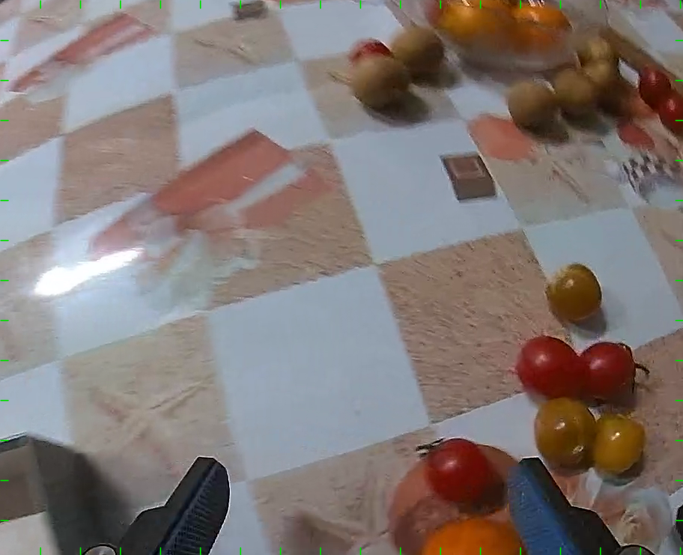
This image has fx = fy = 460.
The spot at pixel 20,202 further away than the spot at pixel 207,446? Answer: yes
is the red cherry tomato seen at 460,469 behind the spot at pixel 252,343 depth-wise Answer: no
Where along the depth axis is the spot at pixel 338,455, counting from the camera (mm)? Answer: roughly 147 mm
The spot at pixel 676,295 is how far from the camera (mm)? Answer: roughly 174 mm
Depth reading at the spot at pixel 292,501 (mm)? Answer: roughly 140 mm
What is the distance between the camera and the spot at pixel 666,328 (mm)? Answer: roughly 167 mm
